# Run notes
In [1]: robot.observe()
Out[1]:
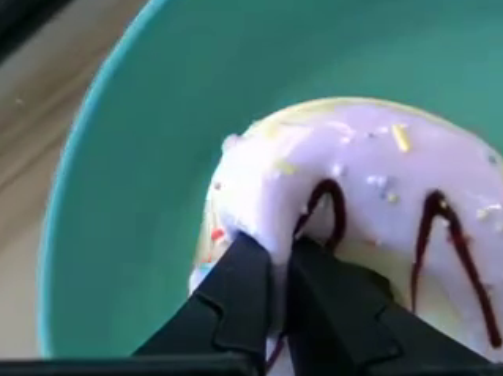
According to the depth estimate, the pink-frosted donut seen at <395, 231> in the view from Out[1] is 0.097 m from the camera.
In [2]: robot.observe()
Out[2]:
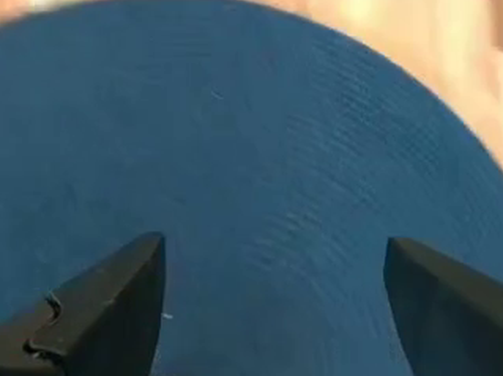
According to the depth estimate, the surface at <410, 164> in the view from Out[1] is 0.095 m from the camera.
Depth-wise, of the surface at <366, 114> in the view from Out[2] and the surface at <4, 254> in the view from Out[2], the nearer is the surface at <4, 254> in the view from Out[2].
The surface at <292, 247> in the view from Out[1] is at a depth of 0.095 m.
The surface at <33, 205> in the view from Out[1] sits 0.125 m from the camera.
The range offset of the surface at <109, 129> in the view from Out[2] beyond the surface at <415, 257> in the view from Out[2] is 0.132 m.
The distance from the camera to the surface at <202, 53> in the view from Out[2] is 0.251 m.
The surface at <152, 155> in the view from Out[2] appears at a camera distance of 0.230 m.
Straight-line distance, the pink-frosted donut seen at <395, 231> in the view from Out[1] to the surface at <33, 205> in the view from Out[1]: 0.085 m.
